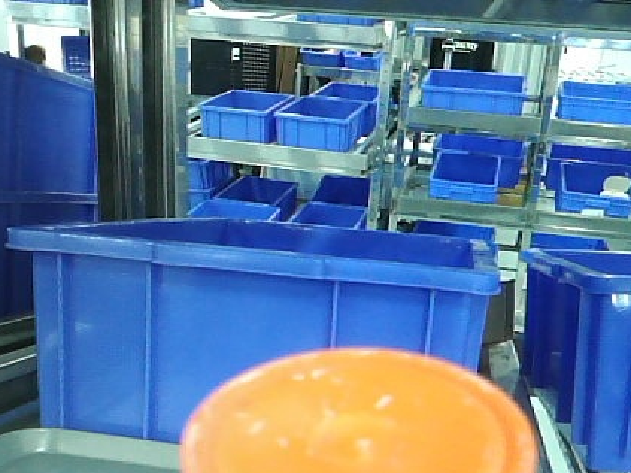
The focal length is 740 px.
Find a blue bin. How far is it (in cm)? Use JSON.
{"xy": [137, 342], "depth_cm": 55.7}
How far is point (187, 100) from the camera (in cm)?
101.0
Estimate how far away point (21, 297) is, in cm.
97.3
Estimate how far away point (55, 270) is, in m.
0.546
